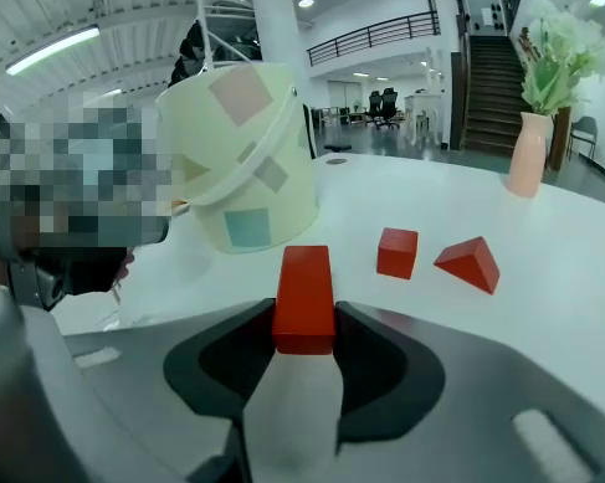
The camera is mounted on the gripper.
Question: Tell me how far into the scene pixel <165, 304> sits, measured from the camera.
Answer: I'd say 0.169 metres.

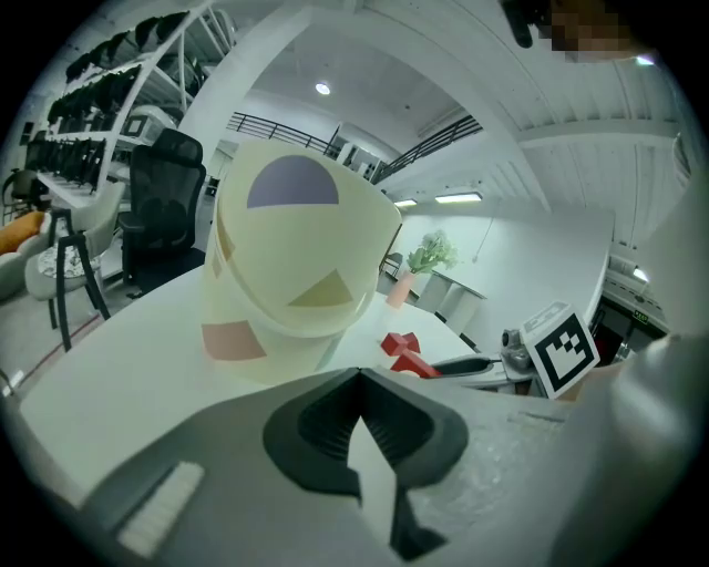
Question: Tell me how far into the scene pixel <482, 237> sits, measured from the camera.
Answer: I'd say 2.502 metres.

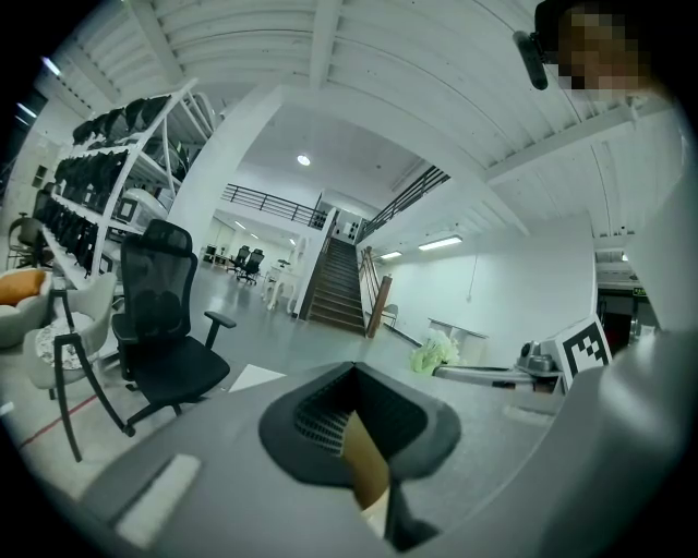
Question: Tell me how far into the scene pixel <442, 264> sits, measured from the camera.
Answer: I'd say 3.395 metres.

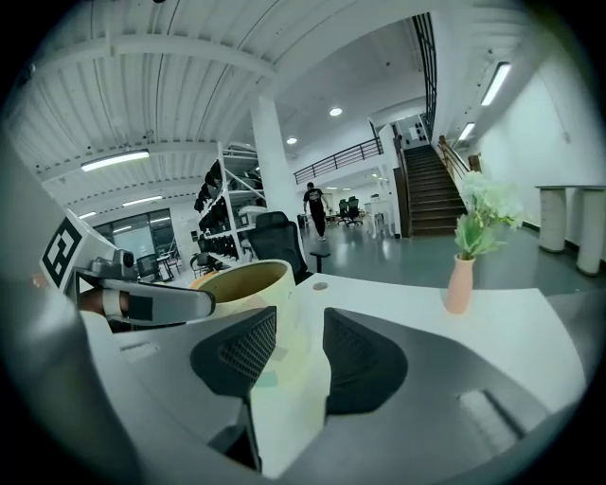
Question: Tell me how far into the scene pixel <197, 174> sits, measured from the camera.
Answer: I'd say 3.477 metres.

